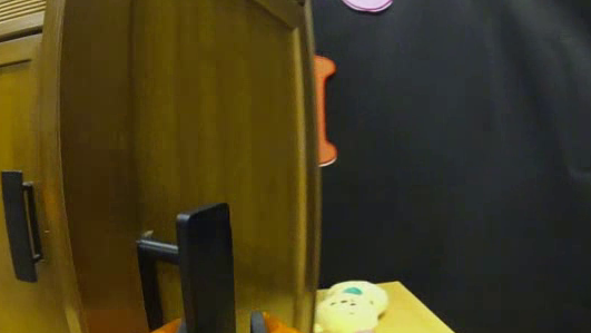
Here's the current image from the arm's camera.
line length the small plush toy seen at (350, 311) to the surface at (336, 12) (centimeters) = 83.7
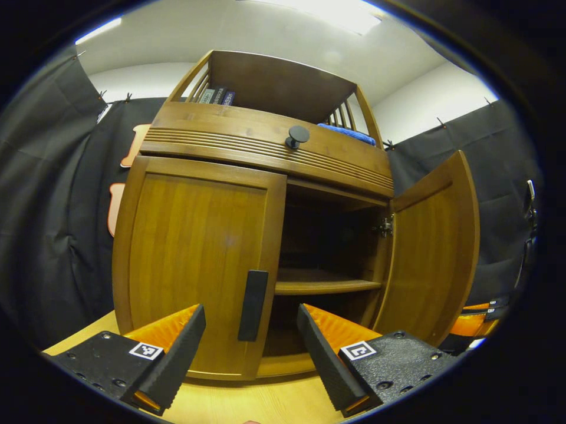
line length the surface at (101, 292) to the surface at (388, 188) (centimeters) = 119.2
